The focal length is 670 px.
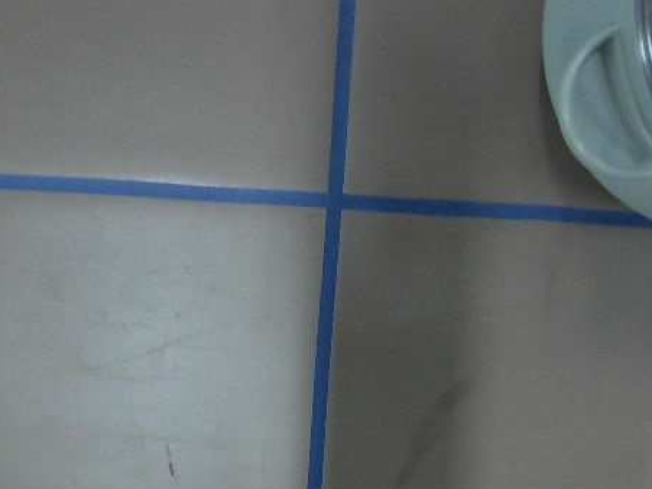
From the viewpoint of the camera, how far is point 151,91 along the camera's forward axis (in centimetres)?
43.6

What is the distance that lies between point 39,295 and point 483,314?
0.299m

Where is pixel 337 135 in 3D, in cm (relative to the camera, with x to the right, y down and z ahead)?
(0.7, -7.1, 44.2)

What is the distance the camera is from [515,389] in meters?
0.460

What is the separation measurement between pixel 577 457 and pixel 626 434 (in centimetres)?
3.7

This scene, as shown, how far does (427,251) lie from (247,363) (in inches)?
5.64

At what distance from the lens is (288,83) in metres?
0.439

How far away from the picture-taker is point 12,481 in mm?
449

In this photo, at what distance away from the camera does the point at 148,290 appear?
444 millimetres

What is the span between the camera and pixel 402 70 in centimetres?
44.2

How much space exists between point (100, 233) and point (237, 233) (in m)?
0.091

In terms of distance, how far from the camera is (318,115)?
1.448 ft

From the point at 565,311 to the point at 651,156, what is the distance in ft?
0.480

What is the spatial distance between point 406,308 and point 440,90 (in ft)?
0.477

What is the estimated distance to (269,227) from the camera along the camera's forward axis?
0.445 m

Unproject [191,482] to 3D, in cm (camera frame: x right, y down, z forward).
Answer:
(-9.3, 16.5, 45.4)

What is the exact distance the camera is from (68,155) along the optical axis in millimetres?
437

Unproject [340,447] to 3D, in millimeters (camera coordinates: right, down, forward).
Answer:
(10, 140, 457)
